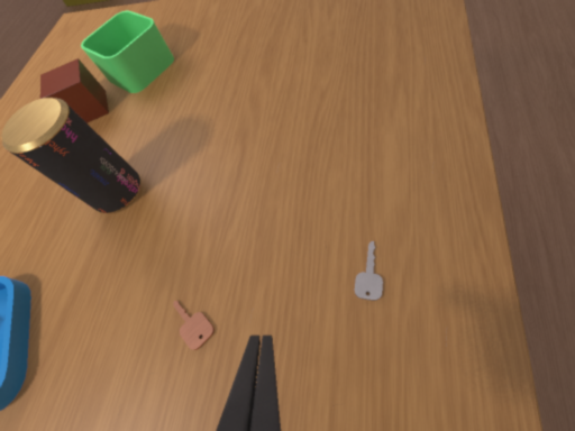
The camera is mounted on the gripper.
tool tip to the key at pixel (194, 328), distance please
16.4 centimeters.

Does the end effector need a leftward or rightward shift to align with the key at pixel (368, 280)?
Right.

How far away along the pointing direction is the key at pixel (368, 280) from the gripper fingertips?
12.8 centimeters.

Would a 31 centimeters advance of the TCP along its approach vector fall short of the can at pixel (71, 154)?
No.

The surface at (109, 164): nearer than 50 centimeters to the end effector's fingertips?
Yes.

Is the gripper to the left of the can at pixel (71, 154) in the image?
No.

